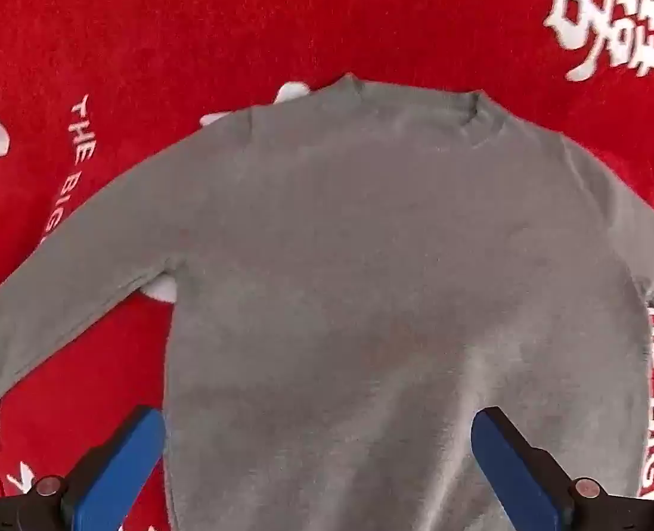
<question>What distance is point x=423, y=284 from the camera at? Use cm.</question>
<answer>~26.4 centimetres.</answer>
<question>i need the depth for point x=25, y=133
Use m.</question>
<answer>~0.361 metres.</answer>
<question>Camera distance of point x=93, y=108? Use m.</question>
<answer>~0.346 metres.</answer>
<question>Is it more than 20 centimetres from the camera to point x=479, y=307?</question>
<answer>Yes.</answer>
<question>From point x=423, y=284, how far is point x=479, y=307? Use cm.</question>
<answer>~4.4 centimetres.</answer>
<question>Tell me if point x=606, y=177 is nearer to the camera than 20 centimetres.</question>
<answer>No.</answer>
